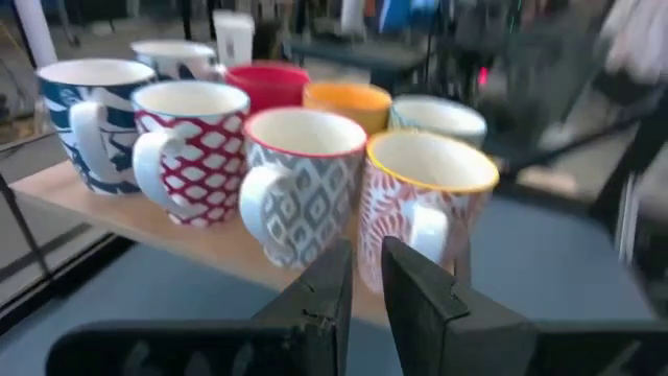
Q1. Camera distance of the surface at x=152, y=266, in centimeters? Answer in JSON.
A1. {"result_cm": 43.5}

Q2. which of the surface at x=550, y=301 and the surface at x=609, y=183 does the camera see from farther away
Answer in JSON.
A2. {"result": "surface at x=609, y=183"}

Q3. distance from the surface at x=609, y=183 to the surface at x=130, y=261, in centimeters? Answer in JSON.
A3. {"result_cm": 82.0}

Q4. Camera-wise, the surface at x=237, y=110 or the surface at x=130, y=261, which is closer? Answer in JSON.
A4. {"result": "surface at x=237, y=110"}

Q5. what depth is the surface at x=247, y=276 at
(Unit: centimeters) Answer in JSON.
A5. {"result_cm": 26.4}

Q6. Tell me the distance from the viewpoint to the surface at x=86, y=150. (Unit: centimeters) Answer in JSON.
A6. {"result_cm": 26.4}

